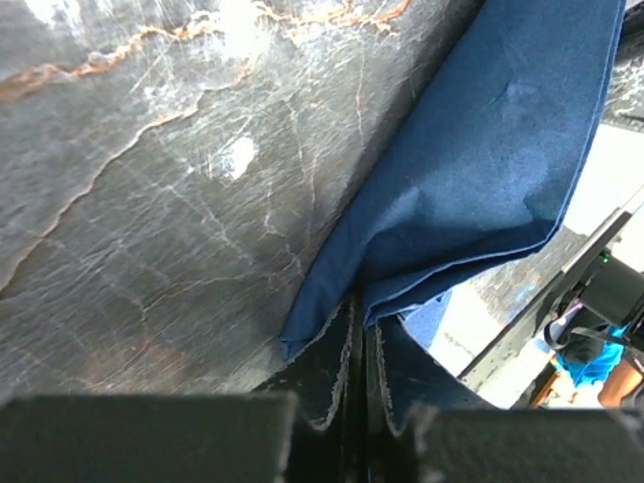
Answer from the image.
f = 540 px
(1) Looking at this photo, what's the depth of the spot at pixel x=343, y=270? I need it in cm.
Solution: The spot at pixel x=343, y=270 sits about 12.5 centimeters away.
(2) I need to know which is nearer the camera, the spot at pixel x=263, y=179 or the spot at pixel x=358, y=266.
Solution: The spot at pixel x=263, y=179 is nearer the lens.
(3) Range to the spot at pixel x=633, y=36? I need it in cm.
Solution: About 11.6 centimeters from the camera.
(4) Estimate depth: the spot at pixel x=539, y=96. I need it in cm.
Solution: Roughly 10.2 centimeters from the viewpoint.
